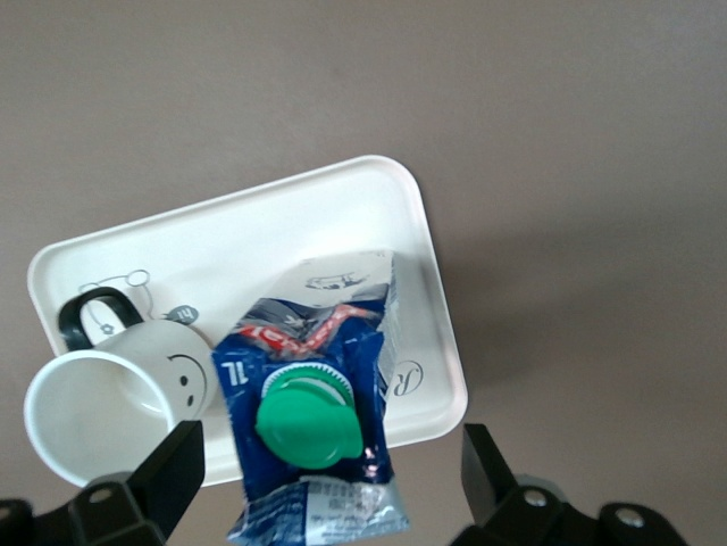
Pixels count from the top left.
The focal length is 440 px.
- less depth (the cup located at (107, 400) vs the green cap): green cap
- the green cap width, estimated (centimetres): 3
